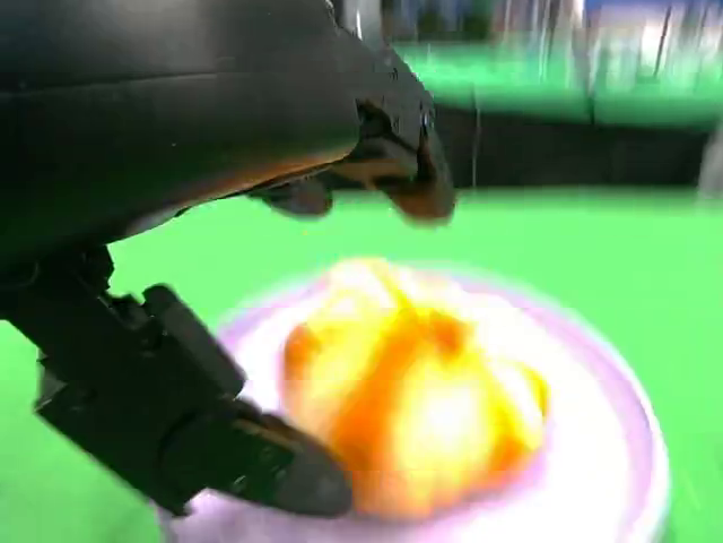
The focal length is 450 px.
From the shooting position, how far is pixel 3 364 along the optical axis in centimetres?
24.1

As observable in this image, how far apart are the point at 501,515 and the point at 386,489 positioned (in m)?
0.041

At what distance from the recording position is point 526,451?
162 millimetres

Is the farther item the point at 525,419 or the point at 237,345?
the point at 237,345

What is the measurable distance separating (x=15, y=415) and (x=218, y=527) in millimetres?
130

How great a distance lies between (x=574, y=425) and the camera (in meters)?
0.182

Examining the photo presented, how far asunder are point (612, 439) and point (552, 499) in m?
0.039

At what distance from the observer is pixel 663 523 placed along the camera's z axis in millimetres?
152

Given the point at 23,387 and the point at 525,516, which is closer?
the point at 525,516

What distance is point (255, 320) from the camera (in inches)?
9.93

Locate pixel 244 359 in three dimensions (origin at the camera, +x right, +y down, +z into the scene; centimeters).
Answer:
(-6.2, 4.4, 22.6)

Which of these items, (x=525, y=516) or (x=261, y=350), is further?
(x=261, y=350)

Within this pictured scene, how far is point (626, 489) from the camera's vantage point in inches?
6.08

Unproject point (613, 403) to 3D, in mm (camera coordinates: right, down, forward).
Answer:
(106, 56, 190)

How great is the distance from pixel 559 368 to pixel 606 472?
2.28 inches

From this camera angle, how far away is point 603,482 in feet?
0.521

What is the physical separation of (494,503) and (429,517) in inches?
0.94

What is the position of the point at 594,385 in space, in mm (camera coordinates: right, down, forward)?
(103, 51, 201)

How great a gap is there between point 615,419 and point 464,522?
0.263ft

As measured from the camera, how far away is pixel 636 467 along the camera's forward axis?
0.530 feet

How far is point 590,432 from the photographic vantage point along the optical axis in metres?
0.179
